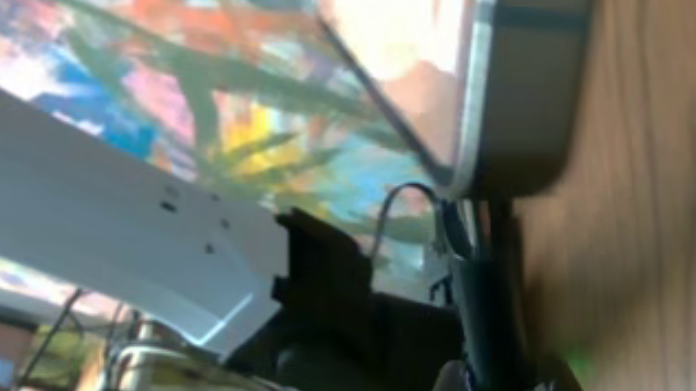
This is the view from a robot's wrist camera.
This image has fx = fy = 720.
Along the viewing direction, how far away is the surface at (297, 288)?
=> About 14.8 inches from the camera.
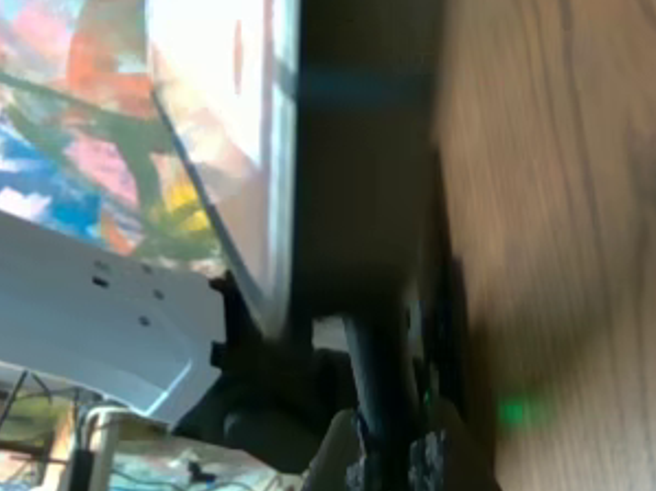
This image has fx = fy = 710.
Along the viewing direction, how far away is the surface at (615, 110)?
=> About 14.4 inches from the camera.
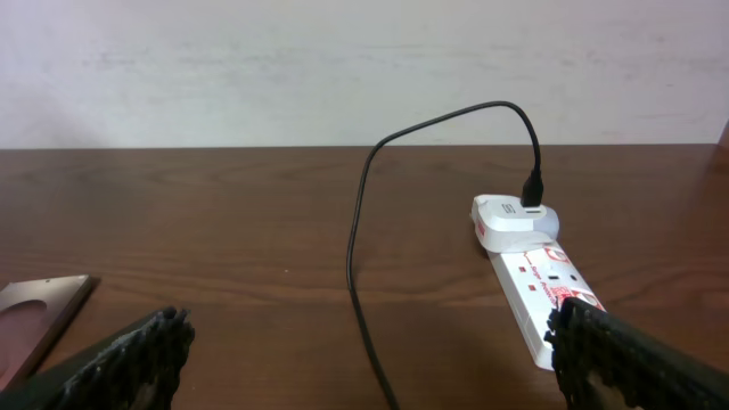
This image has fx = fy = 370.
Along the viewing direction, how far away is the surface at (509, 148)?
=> About 23.8 inches from the camera.
